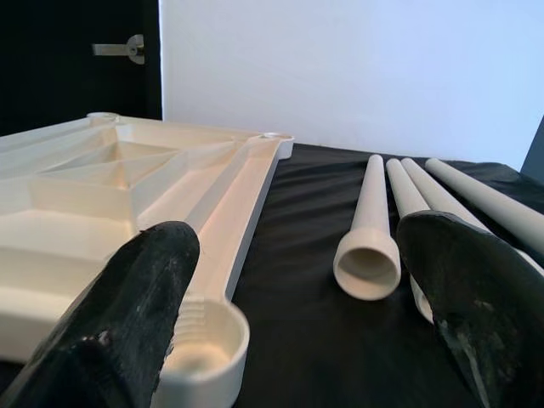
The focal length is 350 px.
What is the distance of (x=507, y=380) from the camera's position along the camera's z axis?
6.2cm

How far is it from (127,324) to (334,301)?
19.7 centimetres

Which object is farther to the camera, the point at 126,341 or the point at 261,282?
the point at 261,282

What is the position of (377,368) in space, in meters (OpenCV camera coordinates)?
(0.059, 0.095, 0.189)

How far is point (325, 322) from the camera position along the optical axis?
220 mm

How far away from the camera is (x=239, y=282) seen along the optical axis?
0.819 feet

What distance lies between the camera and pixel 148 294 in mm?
69

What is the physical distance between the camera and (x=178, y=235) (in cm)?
8.7

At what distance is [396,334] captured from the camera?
8.41 inches

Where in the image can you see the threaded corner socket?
(201, 348)

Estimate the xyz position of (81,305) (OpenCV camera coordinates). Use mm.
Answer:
(-35, 19, 61)

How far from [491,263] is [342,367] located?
146 millimetres

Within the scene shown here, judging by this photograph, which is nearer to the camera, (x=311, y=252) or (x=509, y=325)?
(x=509, y=325)

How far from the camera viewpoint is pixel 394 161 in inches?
21.79

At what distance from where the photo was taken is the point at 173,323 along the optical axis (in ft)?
0.274

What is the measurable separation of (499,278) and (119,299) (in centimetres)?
7.2

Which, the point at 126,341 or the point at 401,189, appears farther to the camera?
the point at 401,189

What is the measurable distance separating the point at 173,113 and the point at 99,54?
0.253 metres
